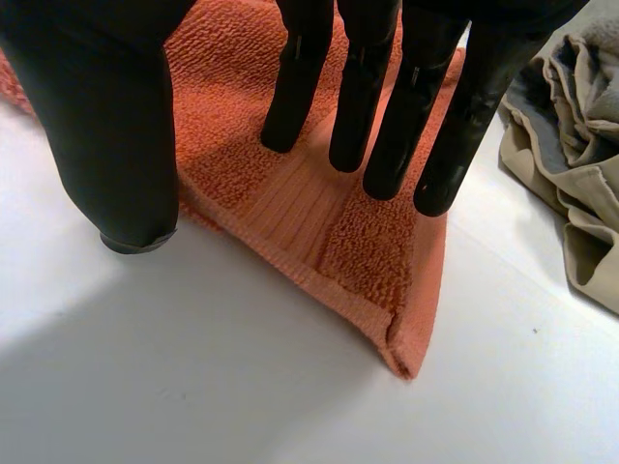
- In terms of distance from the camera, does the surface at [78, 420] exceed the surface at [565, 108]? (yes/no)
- no
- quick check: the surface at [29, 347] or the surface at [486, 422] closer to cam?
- Should be the surface at [29, 347].
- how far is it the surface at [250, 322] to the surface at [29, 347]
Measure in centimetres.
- Close to 5.6 centimeters.
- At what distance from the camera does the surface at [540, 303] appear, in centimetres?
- About 16.0 centimeters.
